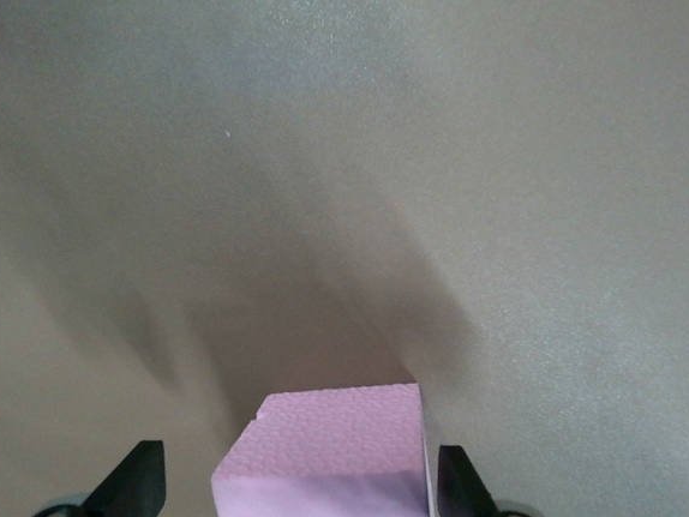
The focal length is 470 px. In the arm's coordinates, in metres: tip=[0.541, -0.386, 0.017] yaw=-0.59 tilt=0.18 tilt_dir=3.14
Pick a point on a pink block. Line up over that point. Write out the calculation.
Pink block: at (321, 482)
Where the gripper would land: (302, 468)
Offset right in the image ≈ 0.012 m
Offset up in the image ≈ 0.018 m (as if seen from straight overhead; perspective puts the point's pixel below the landing spot)
Image right, in the arm's axes = (cos(yaw), sin(yaw)) = (cos(-0.59), sin(-0.59)) = (0.831, -0.556)
Image up, in the arm's axes = (-sin(yaw), cos(yaw)) = (0.556, 0.831)
Move = offset right × image right + offset up × image up = 0.012 × (0.831, -0.556) + 0.018 × (0.556, 0.831) = (0.020, 0.008) m
Goal = tip + move = (0.541, -0.386) + (0.020, 0.008) = (0.561, -0.378) m
Length of the move = √(0.020² + 0.008²) = 0.022 m
Lined up before the move (within 0.02 m)? 0.022 ≥ 0.02, so no
